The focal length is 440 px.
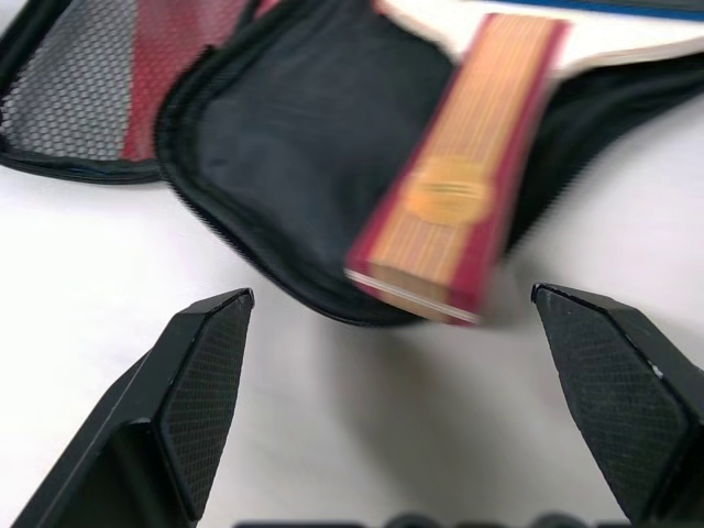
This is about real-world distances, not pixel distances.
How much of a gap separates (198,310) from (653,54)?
0.465 ft

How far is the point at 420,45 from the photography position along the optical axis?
0.505 ft

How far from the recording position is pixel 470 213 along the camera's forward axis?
10.3 cm

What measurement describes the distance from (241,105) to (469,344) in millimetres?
114

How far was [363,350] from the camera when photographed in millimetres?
124

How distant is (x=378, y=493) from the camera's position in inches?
4.30

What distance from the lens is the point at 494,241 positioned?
0.101 meters

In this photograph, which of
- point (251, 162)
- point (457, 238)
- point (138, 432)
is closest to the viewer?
point (138, 432)

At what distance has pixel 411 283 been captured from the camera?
101 millimetres

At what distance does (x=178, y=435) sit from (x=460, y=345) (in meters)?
0.079

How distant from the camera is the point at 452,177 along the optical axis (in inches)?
4.24

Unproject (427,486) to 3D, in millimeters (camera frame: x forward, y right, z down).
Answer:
(108, 20, 56)

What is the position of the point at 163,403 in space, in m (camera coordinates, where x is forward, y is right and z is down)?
(0.061, -0.026, 0.020)

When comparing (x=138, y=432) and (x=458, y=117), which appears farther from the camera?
(x=458, y=117)

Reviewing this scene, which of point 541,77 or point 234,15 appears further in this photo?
point 234,15

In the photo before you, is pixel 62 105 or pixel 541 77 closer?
pixel 541 77

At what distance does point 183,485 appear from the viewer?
65mm

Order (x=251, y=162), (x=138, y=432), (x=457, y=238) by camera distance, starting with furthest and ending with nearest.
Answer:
(x=251, y=162) > (x=457, y=238) > (x=138, y=432)

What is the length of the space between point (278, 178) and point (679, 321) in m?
0.120

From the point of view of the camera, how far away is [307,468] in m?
0.113

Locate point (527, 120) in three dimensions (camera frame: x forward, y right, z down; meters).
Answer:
(0.113, 0.047, -0.038)
